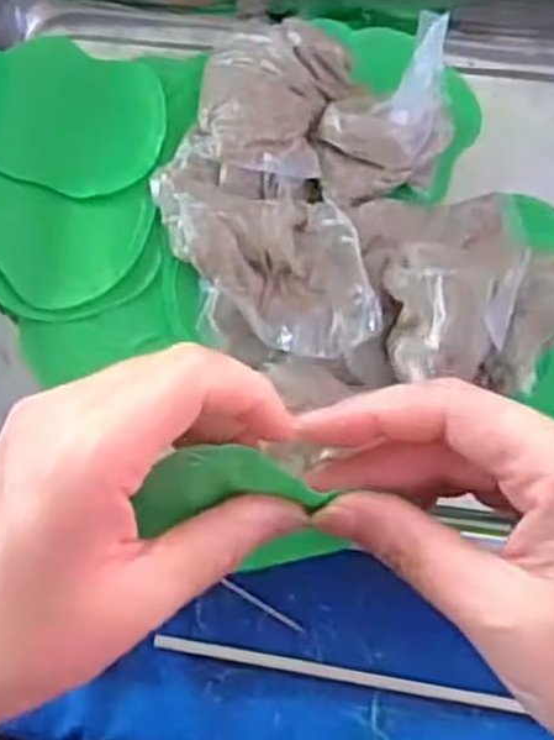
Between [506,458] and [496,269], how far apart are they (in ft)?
0.53

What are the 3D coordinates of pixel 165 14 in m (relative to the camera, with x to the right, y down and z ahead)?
(-0.056, -0.180, 0.451)

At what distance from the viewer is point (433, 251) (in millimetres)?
387

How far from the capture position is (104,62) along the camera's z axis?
0.42 m

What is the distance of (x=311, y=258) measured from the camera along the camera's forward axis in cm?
38.2

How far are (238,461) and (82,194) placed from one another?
0.19 m

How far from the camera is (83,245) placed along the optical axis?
1.283ft

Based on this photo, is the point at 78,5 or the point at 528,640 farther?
the point at 78,5

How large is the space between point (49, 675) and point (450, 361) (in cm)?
20.6

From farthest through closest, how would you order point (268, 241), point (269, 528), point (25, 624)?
point (268, 241), point (269, 528), point (25, 624)

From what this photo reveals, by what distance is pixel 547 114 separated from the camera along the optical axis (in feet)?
1.51

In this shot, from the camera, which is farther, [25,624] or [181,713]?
[181,713]

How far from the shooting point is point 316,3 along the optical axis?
45.7cm

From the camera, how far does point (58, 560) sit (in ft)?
0.74

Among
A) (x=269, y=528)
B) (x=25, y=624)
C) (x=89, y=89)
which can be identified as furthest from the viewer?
(x=89, y=89)

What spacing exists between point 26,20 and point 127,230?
127 mm

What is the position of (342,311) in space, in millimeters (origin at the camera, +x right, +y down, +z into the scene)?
(26, -25, 386)

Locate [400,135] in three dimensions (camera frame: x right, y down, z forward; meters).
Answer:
(0.052, -0.101, 0.398)

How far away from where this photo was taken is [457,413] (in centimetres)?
25.3

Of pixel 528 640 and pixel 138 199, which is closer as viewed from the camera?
pixel 528 640

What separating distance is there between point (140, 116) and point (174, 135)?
1.9 cm

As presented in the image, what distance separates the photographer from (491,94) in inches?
18.02
